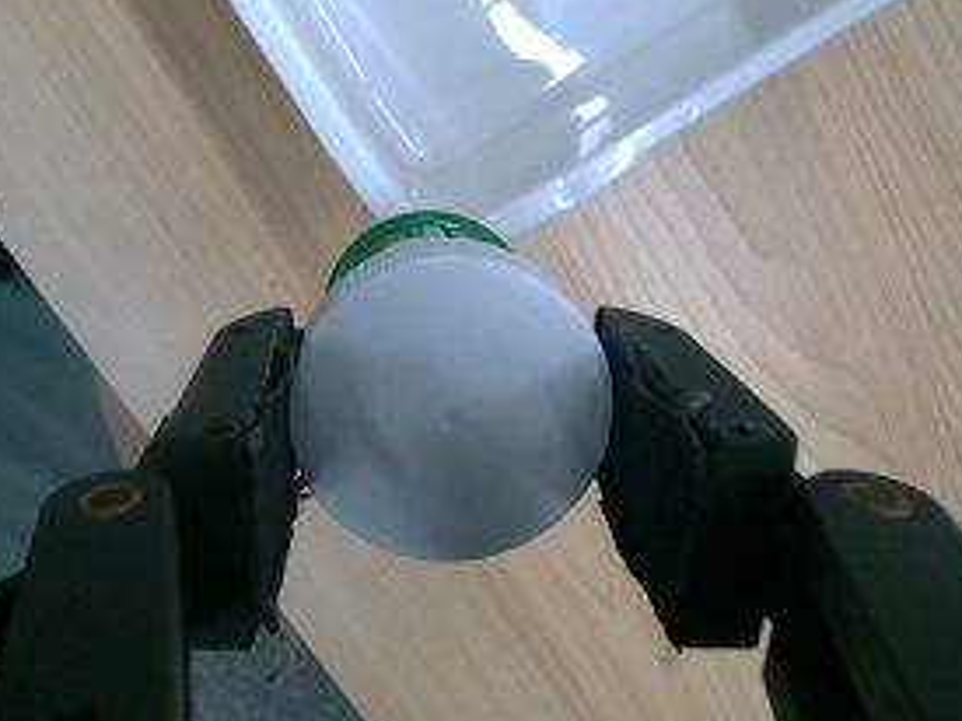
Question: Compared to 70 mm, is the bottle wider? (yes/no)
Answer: no

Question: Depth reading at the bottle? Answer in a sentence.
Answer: The bottle lies at roughly 90 mm from the camera.

